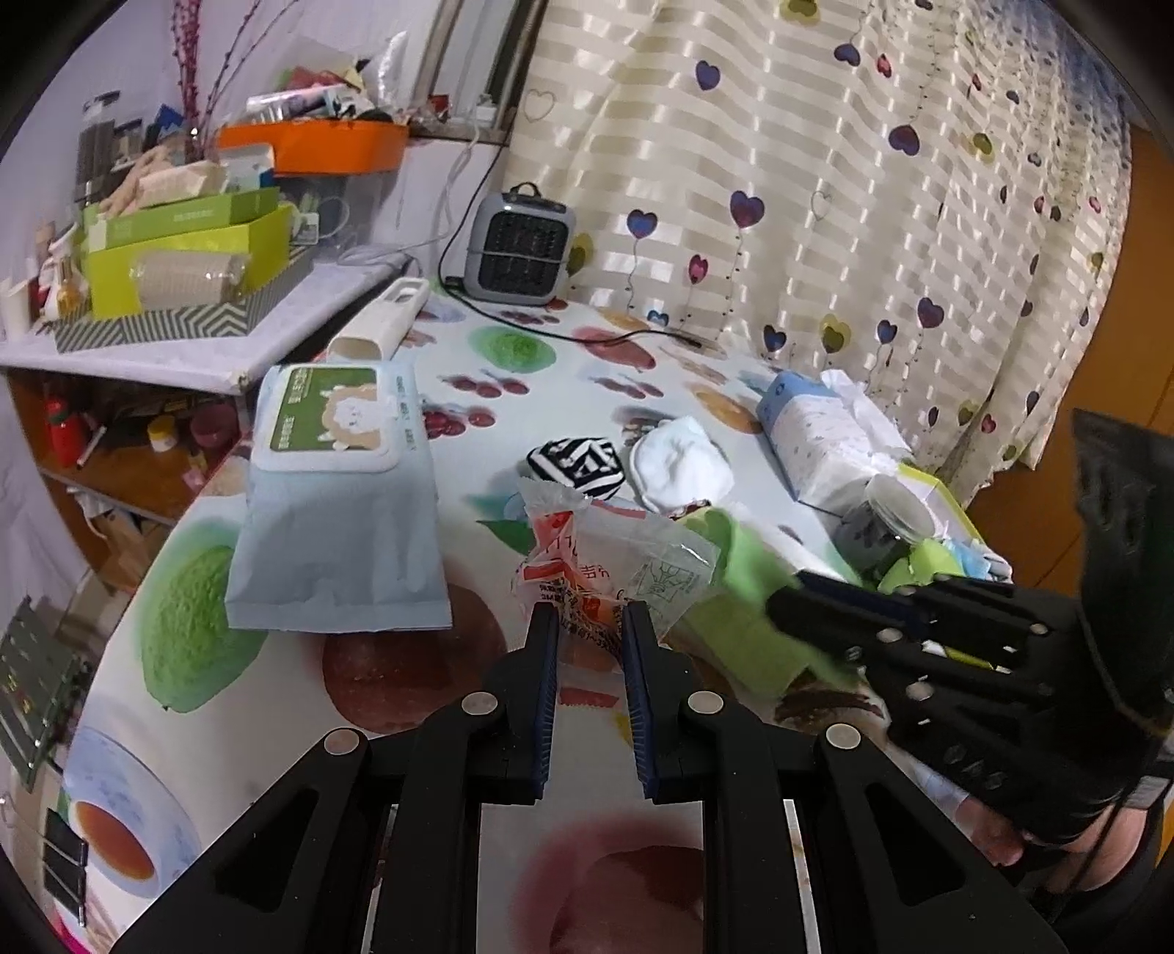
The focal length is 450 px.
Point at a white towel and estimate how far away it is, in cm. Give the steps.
Pixel: (679, 468)
Endpoints: (639, 493), (715, 447)
Apparent span = √((715 − 639)² + (493 − 447)²) = 89 px
Real span ≈ 5.9 cm
Distance = focal length × real span ÷ apparent span = 450 × 5.9 ÷ 89 = 29.8 cm
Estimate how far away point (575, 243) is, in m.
0.609
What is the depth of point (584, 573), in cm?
12.9
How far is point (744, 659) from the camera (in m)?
0.202
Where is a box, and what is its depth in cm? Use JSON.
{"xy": [263, 236], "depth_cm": 34.1}
